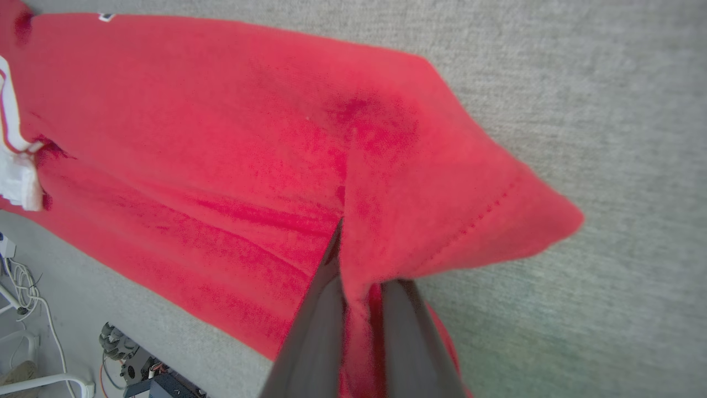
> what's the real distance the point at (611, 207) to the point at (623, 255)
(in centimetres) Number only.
1.5
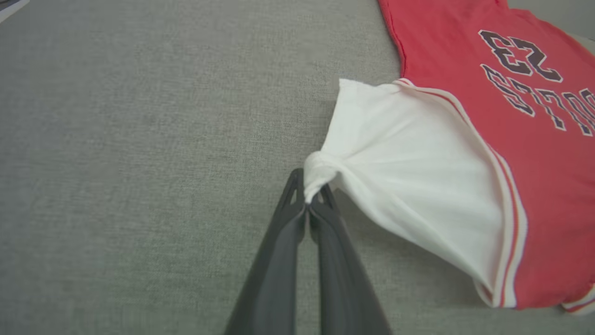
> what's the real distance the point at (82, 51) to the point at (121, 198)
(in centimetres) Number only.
14.3
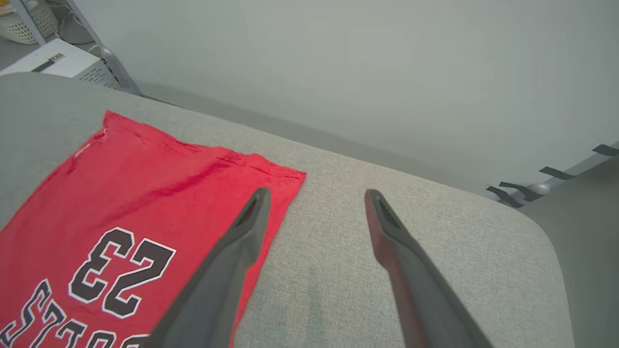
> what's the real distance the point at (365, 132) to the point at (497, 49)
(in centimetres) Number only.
29.1
